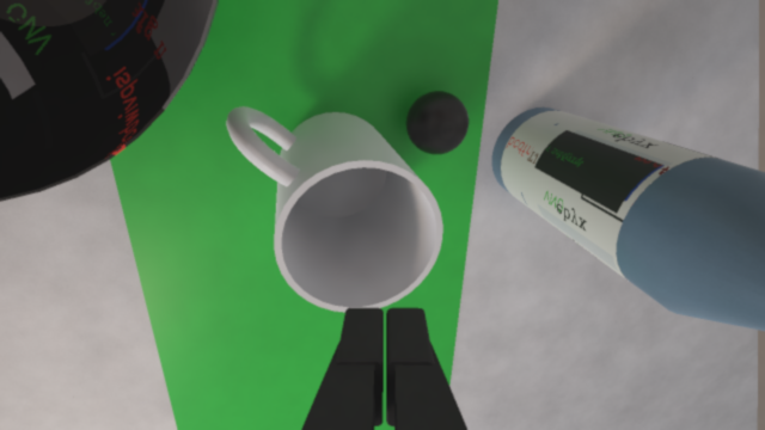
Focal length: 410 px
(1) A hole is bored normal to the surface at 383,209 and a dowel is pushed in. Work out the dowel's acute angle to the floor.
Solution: about 0 deg
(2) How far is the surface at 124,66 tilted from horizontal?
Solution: about 53 deg
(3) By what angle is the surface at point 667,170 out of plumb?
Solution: about 1 deg
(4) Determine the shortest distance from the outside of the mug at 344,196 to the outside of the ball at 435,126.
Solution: about 1.4 centimetres
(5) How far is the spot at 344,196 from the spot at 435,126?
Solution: about 8.2 centimetres
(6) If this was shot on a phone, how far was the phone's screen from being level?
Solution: about 27 deg
